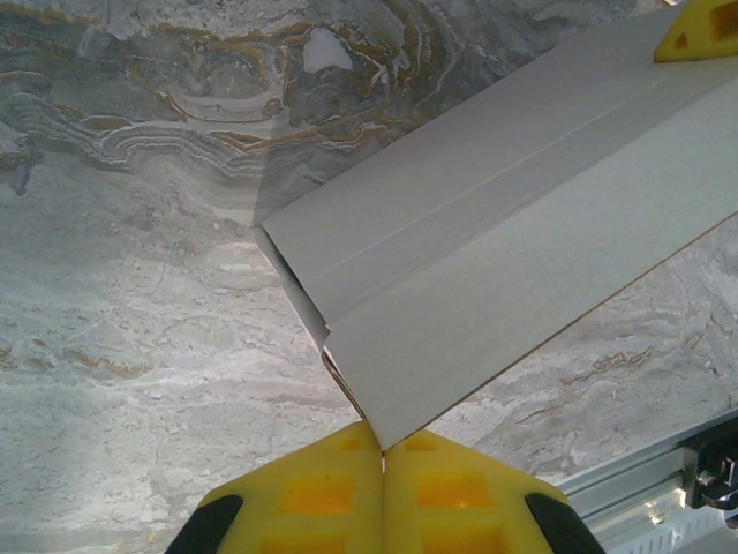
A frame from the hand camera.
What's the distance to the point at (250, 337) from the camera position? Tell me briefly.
Maybe 22.1 cm.
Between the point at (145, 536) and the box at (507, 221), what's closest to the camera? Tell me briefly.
The box at (507, 221).
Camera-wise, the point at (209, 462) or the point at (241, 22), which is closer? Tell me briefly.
The point at (241, 22), it seems.
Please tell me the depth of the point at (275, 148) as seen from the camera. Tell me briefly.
20.1 cm from the camera.
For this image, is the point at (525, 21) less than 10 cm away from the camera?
no
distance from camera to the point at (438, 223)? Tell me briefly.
Somewhere near 12.0 cm.
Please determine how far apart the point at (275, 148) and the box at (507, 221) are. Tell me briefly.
Just about 13.0 cm.
